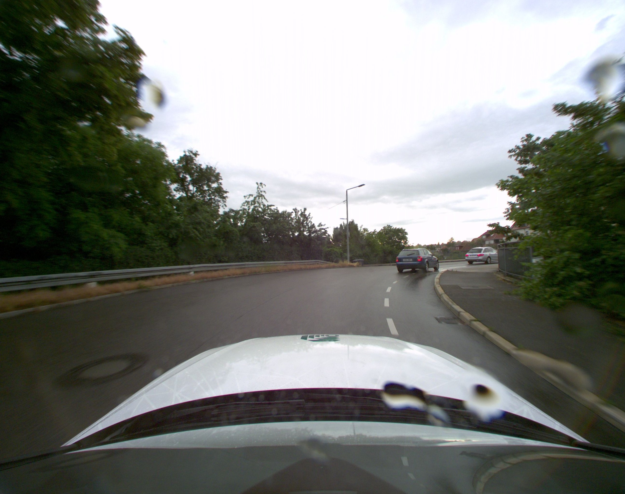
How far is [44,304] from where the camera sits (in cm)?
568

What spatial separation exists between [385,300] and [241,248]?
1364 centimetres

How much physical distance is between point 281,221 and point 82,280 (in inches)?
587

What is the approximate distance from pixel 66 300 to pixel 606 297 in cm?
1218

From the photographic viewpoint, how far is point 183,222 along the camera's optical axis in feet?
46.6

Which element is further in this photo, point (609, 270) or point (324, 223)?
point (324, 223)

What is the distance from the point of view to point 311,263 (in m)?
24.0

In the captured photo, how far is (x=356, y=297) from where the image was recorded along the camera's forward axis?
23.5ft

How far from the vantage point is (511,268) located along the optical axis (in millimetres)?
7982

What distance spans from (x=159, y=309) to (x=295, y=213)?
19846mm

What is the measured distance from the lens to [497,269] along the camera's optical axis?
10.7 meters

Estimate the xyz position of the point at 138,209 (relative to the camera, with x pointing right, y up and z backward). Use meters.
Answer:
(-9.55, 1.94, -12.52)

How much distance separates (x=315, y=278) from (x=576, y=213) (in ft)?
30.3

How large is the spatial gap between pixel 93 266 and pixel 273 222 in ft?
40.9

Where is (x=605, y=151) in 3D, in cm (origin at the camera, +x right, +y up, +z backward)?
(536, 173, -434)

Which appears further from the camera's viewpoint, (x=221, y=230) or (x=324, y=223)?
(x=324, y=223)

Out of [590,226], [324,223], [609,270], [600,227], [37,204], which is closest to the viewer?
[609,270]

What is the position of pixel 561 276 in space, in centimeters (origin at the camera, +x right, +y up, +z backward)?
(570, -71, -544)

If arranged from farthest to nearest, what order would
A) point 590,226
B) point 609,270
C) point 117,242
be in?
1. point 117,242
2. point 590,226
3. point 609,270

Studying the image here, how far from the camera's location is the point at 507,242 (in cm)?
823

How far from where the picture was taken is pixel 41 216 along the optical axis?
7.95 m

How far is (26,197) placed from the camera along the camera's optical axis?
7.61 m

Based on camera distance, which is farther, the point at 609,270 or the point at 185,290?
the point at 185,290
